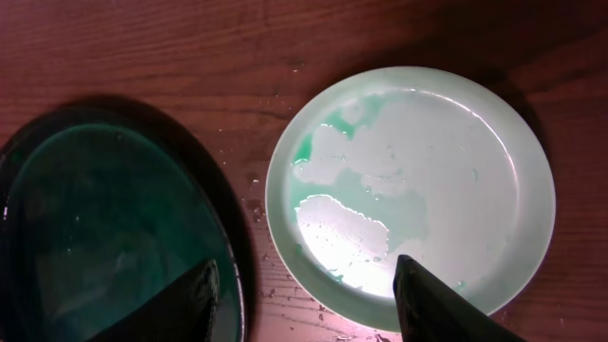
- Is my end effector aligned on the top plate seen at 410,171 inside 0.03 m? Write 1 for yes and 0 for no.
- 0
- Would the top plate seen at 410,171 remain out ahead of the end effector after it moves 0.27 m forward? Write 1 for yes and 0 for no.
- 0
